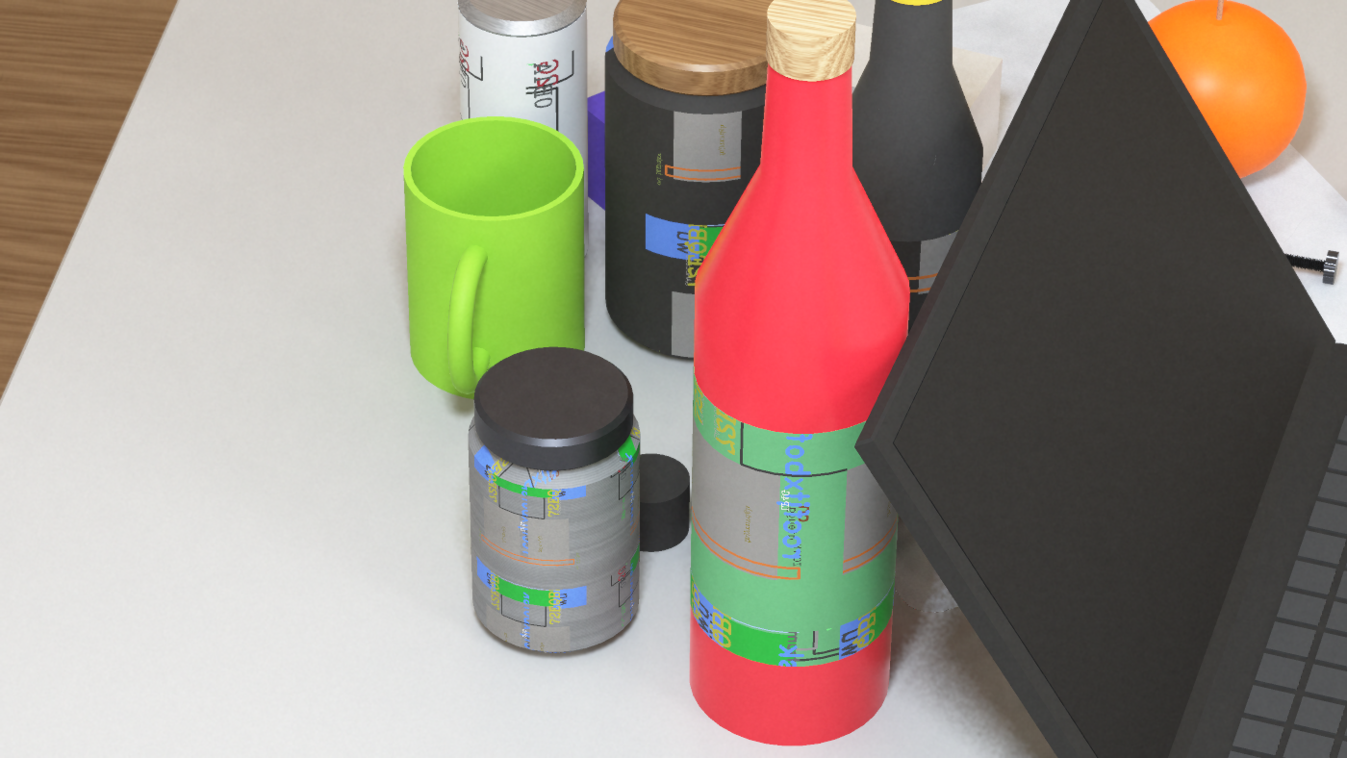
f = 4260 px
> From where this photo was taken, how far away is the bolt located at (1318, 265)? No need to be exact.
181cm
> Can you estimate how far the jar located at (676, 152) is from the cap located at (663, 502)? No need to be exact.
14cm
> So is the jar located at (676, 152) further from the camera than 200cm, would you say? True or false?
False
> From point (560, 494), how far is the bolt located at (1318, 265)? No need to be exact.
41cm
> What distance separates the cap located at (663, 502) from the camera? No need to be exact.
166cm
> What distance is point (439, 383) from the camera at? No need to be exact.
175cm
> Estimate the camera's range to point (683, 281). No need to be exact.
174cm
